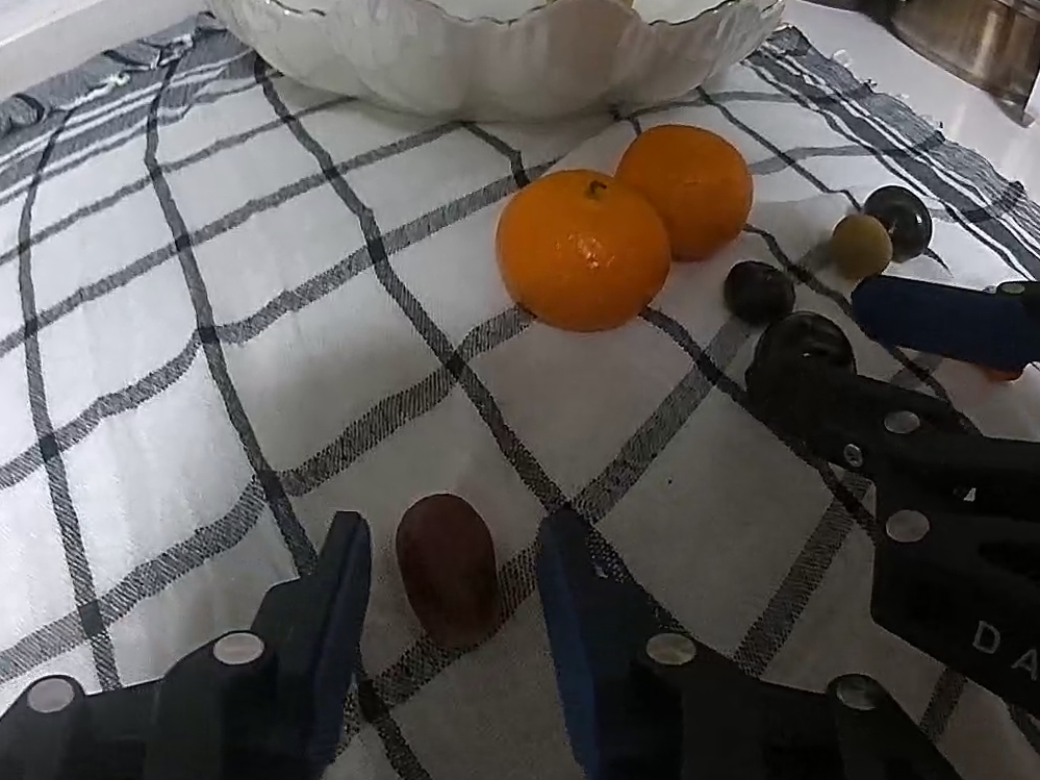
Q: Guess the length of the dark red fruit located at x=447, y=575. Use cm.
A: Looks like 3.3 cm.
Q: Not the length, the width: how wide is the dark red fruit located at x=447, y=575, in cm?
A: Maybe 1.9 cm.
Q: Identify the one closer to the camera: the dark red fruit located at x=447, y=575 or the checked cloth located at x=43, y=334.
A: The dark red fruit.
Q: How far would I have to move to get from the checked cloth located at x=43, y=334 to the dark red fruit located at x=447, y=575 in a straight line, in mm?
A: They're about 157 mm apart.
